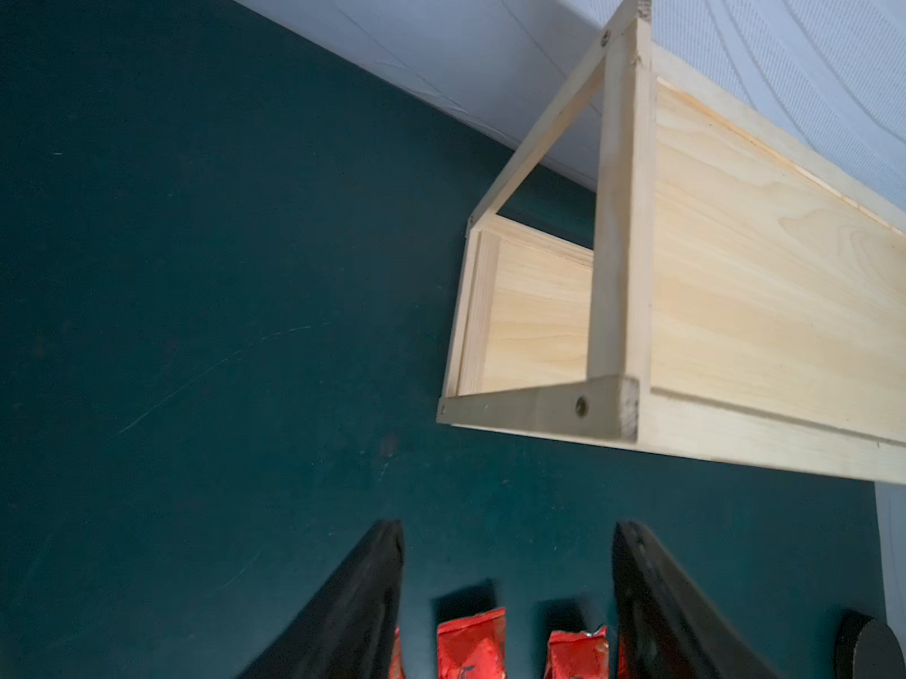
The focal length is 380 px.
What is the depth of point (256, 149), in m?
0.303
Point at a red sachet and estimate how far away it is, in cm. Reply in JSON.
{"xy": [468, 637], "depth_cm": 28.7}
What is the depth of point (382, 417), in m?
0.305
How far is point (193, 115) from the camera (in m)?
0.290
